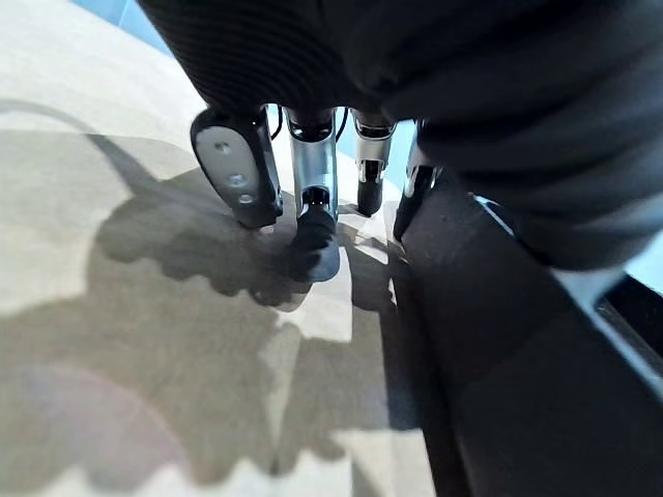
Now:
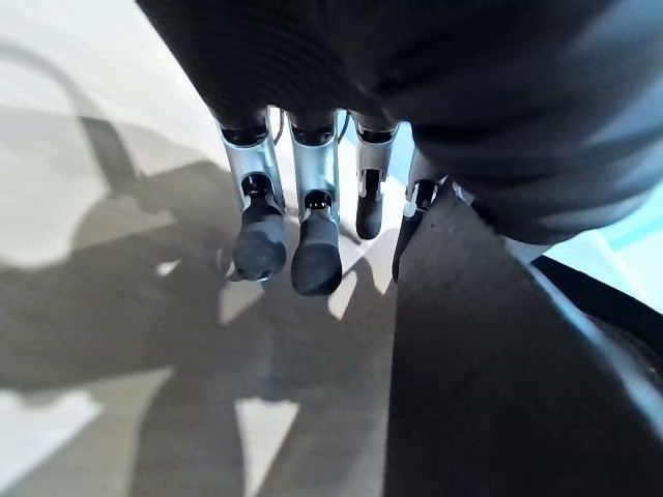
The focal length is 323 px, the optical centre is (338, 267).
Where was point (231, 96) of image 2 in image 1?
on the gripper
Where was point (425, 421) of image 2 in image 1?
moved
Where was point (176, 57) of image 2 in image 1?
on the gripper
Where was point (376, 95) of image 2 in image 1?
on the gripper
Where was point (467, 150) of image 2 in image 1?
on the gripper
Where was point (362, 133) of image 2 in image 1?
on the gripper
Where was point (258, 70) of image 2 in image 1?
on the gripper
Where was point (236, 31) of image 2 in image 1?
on the gripper
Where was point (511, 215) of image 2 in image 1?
on the gripper
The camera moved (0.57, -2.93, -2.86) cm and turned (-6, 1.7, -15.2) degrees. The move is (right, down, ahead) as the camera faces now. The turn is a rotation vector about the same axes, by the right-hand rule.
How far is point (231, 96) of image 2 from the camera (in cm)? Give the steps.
Same point in image 1: it moves with the camera, so can't triangulate
Depth by eye ≈ 8.3 cm
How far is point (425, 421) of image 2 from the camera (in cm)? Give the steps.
Same point in image 1: it moved, so can't triangulate
Depth by eye ≈ 7.2 cm
